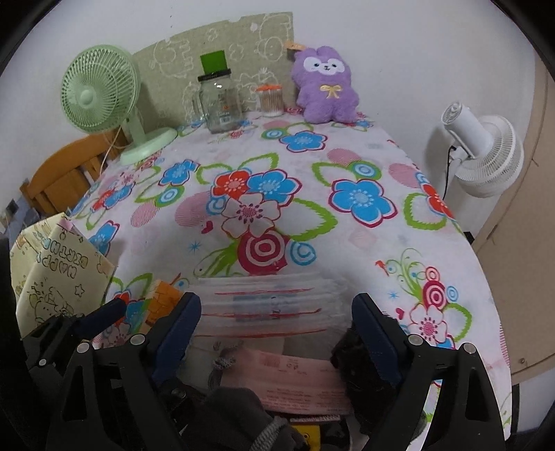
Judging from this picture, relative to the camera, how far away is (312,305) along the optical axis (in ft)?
0.51

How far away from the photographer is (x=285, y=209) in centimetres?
23.2

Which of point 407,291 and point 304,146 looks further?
point 304,146

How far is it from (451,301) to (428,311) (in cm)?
3.0

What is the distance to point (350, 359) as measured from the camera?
0.345 ft

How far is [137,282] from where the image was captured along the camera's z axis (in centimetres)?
18.9

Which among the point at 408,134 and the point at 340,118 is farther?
the point at 408,134

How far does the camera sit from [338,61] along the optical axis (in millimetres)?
342

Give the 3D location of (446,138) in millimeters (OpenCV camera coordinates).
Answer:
(596, -347, 504)

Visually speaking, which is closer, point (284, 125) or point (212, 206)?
point (212, 206)

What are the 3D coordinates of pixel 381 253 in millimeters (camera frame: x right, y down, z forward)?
(98, 14, 181)

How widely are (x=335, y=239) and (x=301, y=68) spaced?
1.312 ft

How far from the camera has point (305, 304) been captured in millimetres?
157

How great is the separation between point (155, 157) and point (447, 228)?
0.54 metres

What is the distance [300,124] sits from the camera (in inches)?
15.73

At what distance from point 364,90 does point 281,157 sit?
387 mm

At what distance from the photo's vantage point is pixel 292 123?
40.3cm
